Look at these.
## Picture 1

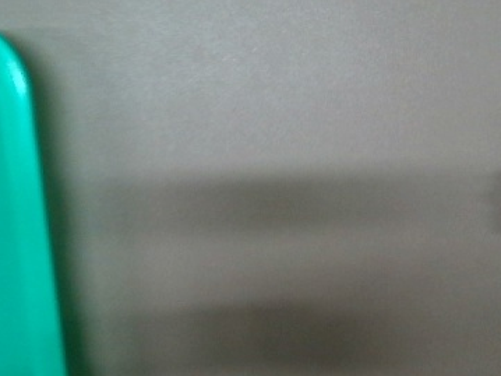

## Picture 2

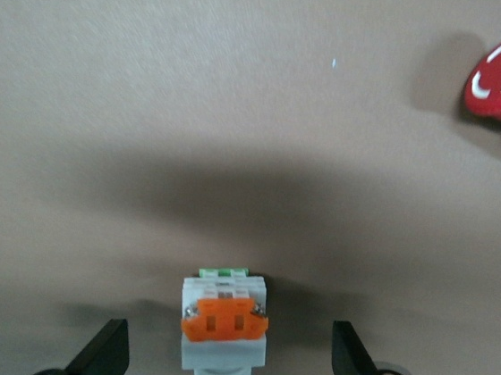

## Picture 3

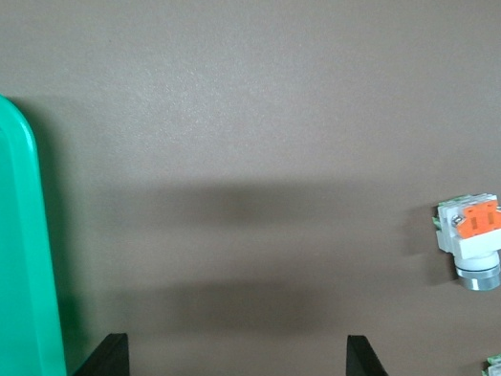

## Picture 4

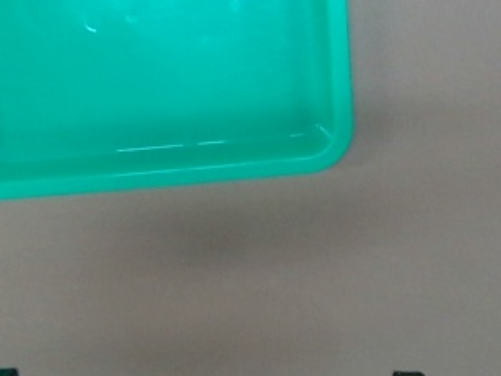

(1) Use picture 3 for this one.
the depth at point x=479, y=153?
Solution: 26.0 centimetres
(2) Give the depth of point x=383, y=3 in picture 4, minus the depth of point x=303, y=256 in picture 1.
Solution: 19.4 centimetres
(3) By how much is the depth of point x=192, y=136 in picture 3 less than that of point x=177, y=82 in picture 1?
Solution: 3.8 centimetres
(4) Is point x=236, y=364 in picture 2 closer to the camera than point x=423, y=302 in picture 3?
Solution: yes
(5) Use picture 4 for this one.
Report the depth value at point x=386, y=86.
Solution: 50.8 centimetres
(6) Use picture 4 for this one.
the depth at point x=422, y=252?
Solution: 55.2 centimetres
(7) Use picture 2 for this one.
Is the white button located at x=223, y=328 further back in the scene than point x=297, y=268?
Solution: no
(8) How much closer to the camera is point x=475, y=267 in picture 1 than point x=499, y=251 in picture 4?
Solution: 25.7 centimetres
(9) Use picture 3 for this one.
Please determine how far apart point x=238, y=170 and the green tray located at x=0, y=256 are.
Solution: 16.3 centimetres
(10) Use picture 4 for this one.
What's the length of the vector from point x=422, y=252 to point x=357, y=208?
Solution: 7.1 centimetres
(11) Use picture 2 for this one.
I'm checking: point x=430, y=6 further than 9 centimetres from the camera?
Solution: yes
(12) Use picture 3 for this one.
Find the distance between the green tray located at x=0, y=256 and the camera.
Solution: 24.0 centimetres
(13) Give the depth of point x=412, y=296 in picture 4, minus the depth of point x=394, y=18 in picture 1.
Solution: 28.6 centimetres
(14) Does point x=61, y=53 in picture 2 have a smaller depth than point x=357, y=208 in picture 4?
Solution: yes
